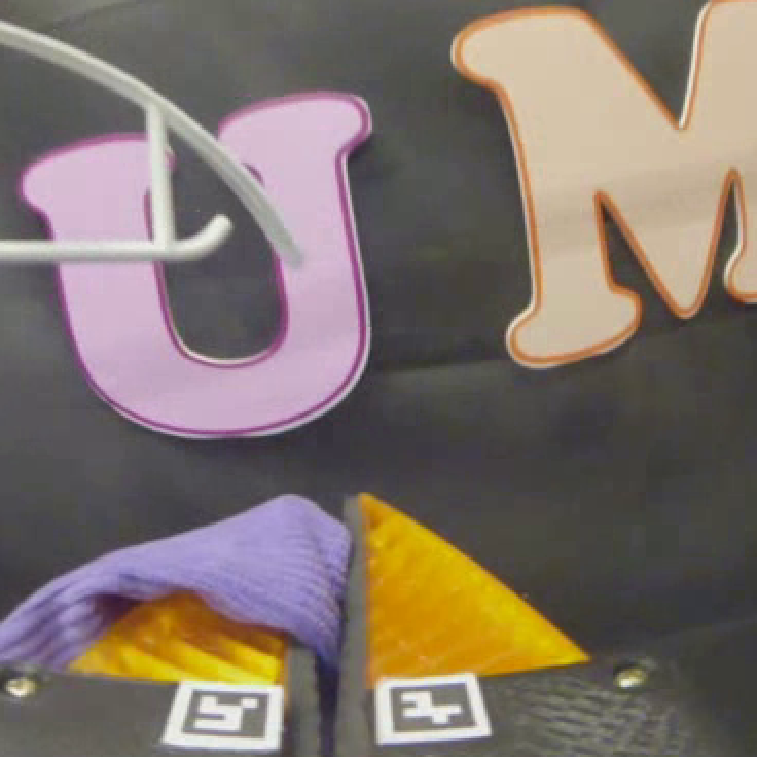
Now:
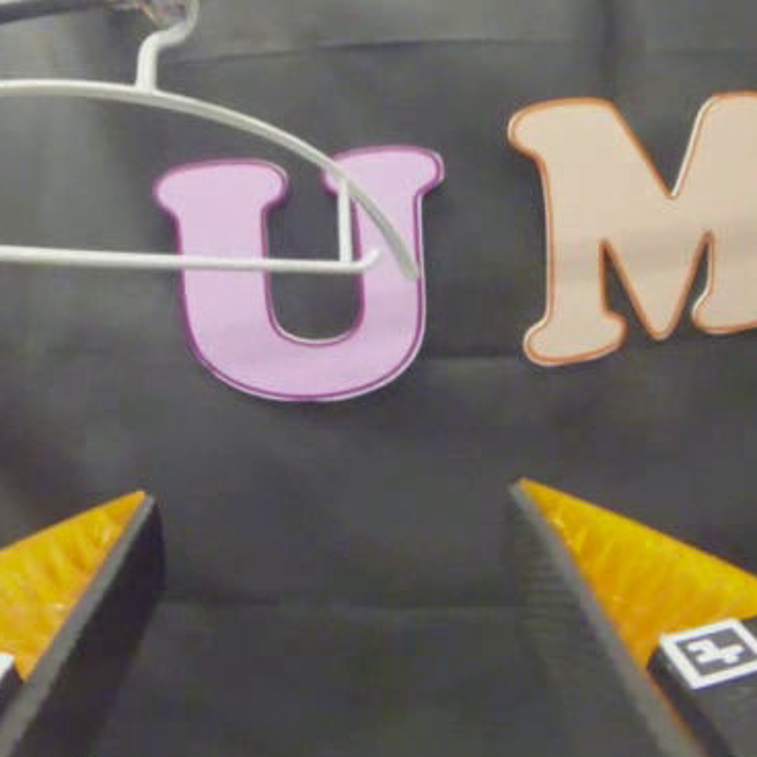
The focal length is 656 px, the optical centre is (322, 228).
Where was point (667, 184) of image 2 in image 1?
[671, 110]
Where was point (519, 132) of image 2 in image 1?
[467, 56]
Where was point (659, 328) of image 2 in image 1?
[684, 302]
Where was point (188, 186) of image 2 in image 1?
[56, 176]
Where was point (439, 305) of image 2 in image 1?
[389, 299]
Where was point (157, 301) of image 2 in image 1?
[36, 322]
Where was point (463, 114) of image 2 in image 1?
[393, 45]
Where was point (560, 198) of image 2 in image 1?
[532, 138]
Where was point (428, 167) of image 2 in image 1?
[352, 117]
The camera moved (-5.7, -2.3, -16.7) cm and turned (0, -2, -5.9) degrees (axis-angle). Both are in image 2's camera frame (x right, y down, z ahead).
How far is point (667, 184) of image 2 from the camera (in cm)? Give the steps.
Match in image 1: (671, 110)
Lens distortion: too large to triangulate
Depth by eye: about 62.6 cm
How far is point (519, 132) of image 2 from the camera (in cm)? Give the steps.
Match in image 1: (467, 56)
Lens distortion: too large to triangulate
Depth by eye: about 62.9 cm
